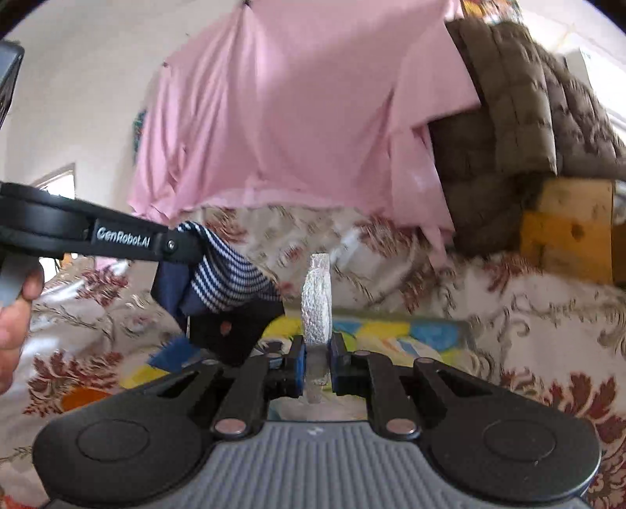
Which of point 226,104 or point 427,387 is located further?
point 226,104

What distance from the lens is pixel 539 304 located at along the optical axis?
27.0 centimetres

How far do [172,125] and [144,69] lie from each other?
43.5cm

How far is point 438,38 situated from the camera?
1.699 ft

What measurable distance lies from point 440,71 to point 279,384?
748mm

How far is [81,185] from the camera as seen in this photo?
3.630ft

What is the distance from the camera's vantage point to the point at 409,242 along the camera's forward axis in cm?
56.7

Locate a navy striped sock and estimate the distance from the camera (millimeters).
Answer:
(223, 274), 191 millimeters

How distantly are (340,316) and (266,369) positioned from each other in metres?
0.344

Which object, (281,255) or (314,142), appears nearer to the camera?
(281,255)

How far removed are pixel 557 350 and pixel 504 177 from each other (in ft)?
1.249

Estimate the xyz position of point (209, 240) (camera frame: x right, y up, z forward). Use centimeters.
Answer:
(-7.3, 2.1, 18.6)

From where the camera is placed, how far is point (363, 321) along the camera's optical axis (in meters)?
0.406

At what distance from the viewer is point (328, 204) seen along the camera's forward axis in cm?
68.6

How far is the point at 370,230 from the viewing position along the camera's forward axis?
57.2 cm

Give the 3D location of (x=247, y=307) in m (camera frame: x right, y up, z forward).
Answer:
(-0.052, -0.027, 0.212)

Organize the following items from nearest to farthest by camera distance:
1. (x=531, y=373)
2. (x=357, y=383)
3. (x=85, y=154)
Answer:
(x=357, y=383)
(x=531, y=373)
(x=85, y=154)

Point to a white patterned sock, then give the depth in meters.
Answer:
(317, 302), 0.132 meters

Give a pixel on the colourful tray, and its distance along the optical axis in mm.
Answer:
(391, 333), 379 mm

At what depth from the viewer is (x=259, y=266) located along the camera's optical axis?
1.758ft
